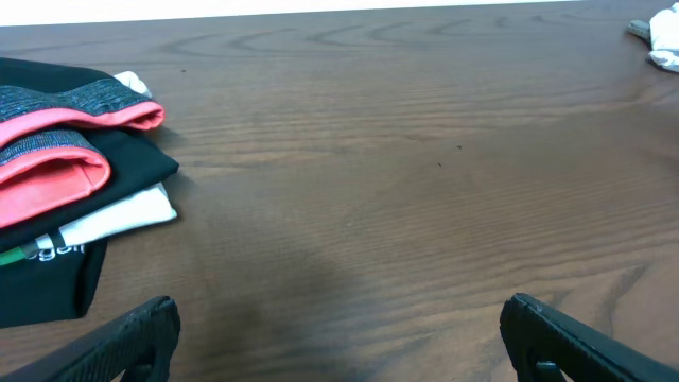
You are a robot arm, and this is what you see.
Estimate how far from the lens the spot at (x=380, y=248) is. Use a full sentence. The spot at (x=380, y=248) lies at roughly 10.4 in from the camera.
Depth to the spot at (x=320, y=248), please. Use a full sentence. The spot at (x=320, y=248) appears at a camera distance of 10.2 in.
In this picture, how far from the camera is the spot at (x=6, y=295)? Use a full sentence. Relative to the camera, the spot at (x=6, y=295) sits at a depth of 7.7 in.
